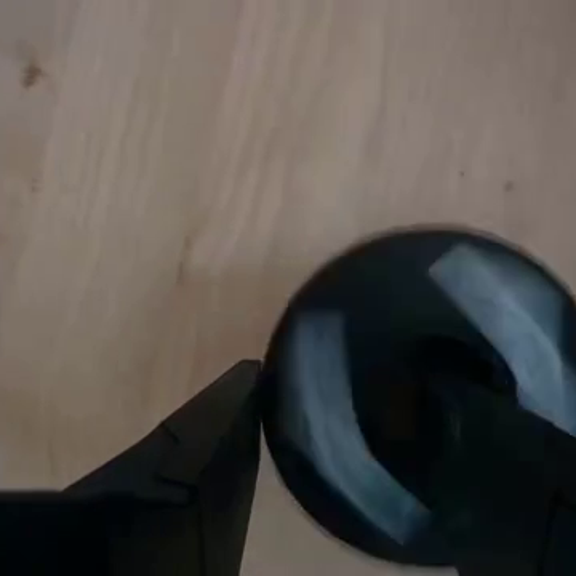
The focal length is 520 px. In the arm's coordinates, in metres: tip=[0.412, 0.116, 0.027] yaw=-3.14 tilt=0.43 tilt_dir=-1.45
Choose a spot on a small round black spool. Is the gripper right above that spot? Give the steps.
Small round black spool: at (432, 304)
Going straight down, the gripper lands at: (339, 382)
Offset right in the image ≈ 0.016 m
Offset up in the image ≈ 0.016 m
Image right, in the arm's axes = (cos(yaw), sin(yaw)) = (cos(-3.14), sin(-3.14)) = (-1.000, -0.002)
Image up, in the arm's axes = (-sin(yaw), cos(yaw)) = (0.002, -1.000)
Move = offset right · image right + offset up · image up = 0.016 · (-1.000, -0.002) + 0.016 · (0.002, -1.000) = (-0.016, -0.016) m
Goal = tip + move = (0.412, 0.116) + (-0.016, -0.016) = (0.396, 0.100) m
Length of the move = √((-0.016)² + (-0.016)²) = 0.023 m
Lined up (within 0.02 m)? 0.023 ≥ 0.02, so no
